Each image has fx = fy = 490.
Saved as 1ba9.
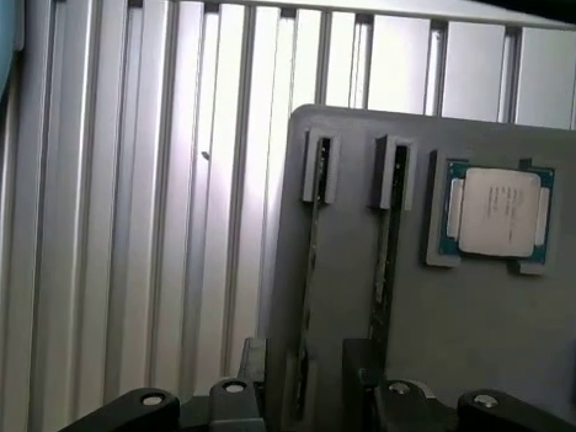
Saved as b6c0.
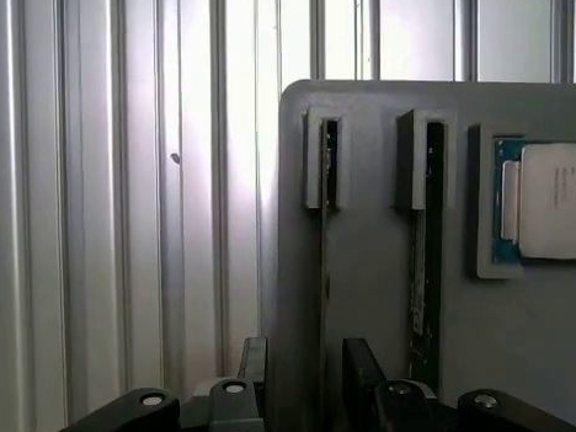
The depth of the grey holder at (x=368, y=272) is 19 cm.
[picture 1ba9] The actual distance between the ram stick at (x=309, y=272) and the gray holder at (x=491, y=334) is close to 10 cm.
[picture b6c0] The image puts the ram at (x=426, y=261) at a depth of 18 cm.
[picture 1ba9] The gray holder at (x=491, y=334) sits 26 cm from the camera.
